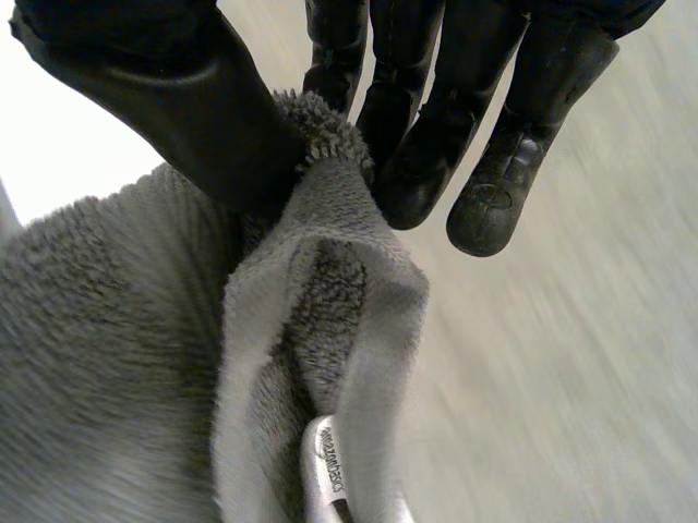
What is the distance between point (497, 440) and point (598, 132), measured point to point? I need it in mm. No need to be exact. 386
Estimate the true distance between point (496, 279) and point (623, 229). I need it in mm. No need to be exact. 148
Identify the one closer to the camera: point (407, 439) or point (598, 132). point (598, 132)
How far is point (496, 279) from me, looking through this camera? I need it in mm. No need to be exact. 526
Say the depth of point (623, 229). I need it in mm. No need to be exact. 482
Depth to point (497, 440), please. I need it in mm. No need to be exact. 527
